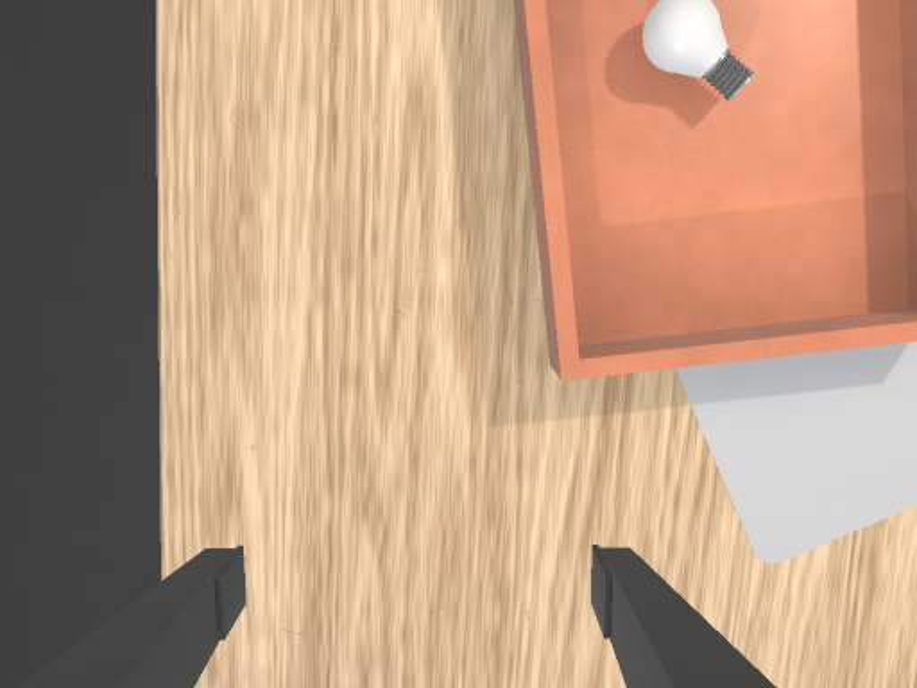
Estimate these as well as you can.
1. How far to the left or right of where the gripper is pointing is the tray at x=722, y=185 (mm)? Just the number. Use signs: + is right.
+117
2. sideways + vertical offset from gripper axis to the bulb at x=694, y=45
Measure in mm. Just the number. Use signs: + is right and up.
+95, +146
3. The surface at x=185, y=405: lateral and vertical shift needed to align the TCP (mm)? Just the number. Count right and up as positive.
-111, +4
